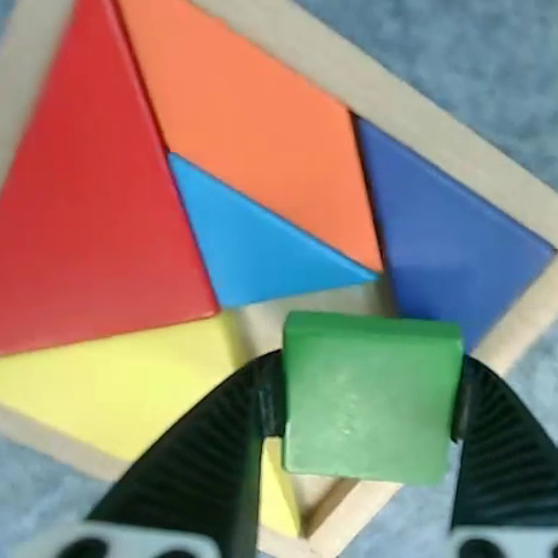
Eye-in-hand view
Planning a pinch grasp on the green square: how wide is it?
=> 3.4 cm
depth from camera for the green square
=> 11.0 cm
Could you tell me how far apart the green square at (372,395) and the yellow triangle at (115,390) really are?
=> 6.2 cm
